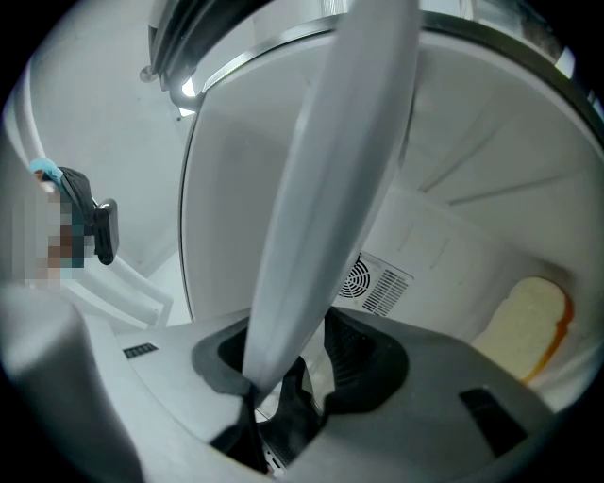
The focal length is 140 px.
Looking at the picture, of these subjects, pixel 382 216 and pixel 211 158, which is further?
pixel 382 216

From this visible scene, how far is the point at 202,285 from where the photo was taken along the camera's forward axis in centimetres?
17.4

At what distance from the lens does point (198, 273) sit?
163 mm

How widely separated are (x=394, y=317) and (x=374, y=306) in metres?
0.044

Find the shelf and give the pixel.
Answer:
[330,188]

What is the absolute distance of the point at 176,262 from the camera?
1103mm

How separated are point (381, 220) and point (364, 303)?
14.9cm

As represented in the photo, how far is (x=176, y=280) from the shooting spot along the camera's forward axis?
0.967m

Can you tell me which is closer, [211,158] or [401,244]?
[211,158]

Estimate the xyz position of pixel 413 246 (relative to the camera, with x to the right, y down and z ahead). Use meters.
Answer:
(0.164, 0.010, 0.181)

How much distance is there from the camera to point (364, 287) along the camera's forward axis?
23.0 cm

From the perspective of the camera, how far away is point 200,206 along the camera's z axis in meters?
0.131

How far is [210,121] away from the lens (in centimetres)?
9.7

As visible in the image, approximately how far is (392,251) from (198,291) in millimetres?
295

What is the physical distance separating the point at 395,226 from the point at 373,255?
0.185 ft

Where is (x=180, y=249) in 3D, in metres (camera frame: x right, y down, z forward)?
(-0.150, 0.012, 0.143)

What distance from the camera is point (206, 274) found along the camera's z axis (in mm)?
173
